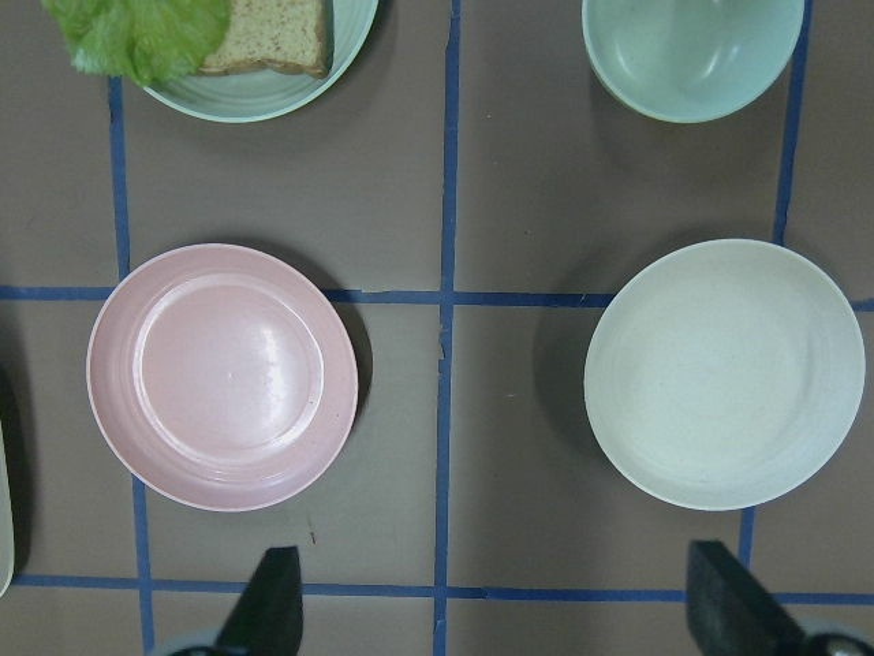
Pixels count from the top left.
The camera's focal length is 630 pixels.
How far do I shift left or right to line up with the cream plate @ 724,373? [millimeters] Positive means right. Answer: +201
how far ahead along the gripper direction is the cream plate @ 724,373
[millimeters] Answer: 316
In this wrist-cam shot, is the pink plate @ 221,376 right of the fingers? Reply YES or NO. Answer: NO
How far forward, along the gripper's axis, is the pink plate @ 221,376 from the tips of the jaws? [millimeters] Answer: 330
